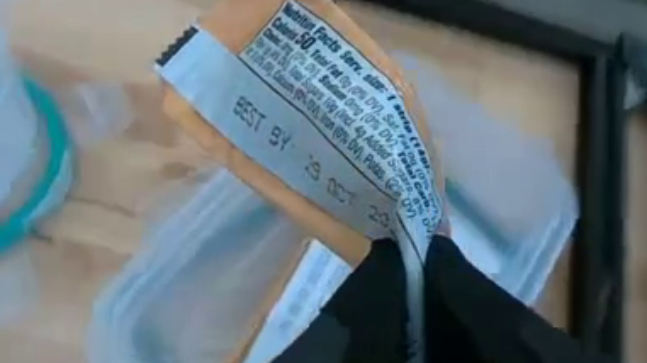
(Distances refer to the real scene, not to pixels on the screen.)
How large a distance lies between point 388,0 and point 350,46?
24.8 cm

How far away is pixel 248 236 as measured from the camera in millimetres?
265

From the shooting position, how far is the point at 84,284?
0.249 meters

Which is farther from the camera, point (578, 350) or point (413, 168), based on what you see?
point (413, 168)

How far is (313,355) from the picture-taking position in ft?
0.207

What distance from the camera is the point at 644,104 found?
0.311 meters

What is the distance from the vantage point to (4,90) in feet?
0.927

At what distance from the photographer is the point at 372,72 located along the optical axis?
100mm

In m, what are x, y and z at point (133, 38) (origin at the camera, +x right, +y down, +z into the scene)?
(-0.102, -0.078, 0.303)

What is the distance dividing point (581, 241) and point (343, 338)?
0.800 ft

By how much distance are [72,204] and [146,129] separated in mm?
50

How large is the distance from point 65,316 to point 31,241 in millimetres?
38

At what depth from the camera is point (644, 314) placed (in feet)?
0.871

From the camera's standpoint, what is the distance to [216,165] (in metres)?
0.279

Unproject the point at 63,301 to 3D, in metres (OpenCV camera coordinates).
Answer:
(-0.112, 0.052, 0.245)

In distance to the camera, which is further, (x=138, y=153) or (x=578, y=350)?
(x=138, y=153)
